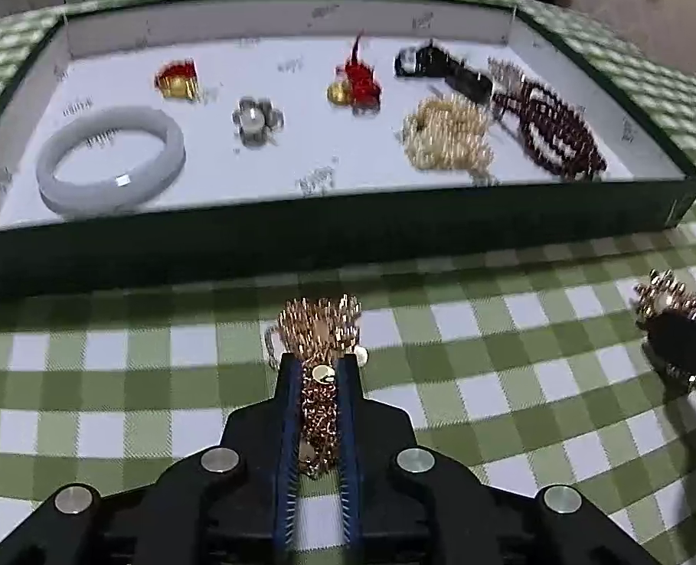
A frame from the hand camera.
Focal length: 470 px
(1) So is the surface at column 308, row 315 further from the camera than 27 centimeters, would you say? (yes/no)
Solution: no
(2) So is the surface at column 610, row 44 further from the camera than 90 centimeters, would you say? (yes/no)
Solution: no
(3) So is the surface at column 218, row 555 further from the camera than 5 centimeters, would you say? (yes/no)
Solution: yes
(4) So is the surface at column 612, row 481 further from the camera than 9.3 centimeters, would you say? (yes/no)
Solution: yes
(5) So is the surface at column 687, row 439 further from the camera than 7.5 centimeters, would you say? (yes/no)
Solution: yes
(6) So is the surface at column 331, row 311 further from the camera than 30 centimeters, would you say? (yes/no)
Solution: no
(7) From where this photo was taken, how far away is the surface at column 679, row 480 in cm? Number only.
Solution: 11.9
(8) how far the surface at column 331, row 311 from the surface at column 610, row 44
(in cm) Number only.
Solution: 44.1
